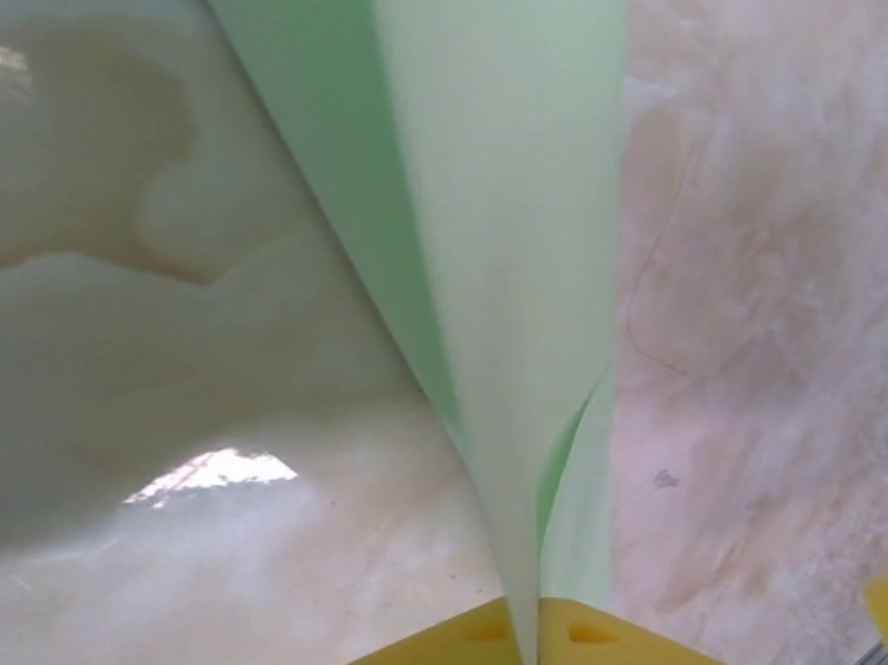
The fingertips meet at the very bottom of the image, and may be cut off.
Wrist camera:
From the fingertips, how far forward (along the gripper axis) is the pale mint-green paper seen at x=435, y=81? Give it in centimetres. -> 3.9
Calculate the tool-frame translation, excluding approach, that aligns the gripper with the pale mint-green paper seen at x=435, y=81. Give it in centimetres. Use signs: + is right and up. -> [-1.5, 6.6]
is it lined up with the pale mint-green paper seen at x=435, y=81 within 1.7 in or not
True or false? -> false
